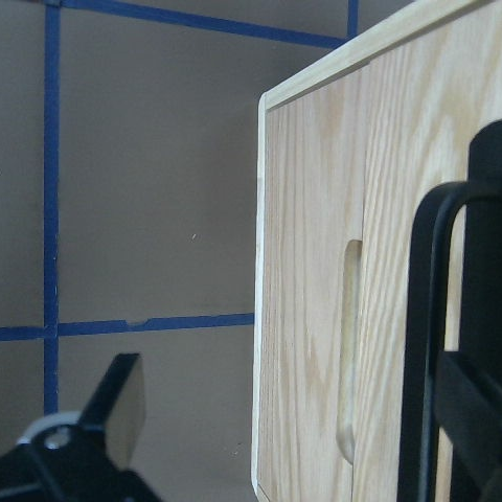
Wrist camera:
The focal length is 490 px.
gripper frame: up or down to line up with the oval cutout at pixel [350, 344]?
Down
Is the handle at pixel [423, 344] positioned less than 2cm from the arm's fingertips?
No
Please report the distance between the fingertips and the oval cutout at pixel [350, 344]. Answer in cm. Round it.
12cm
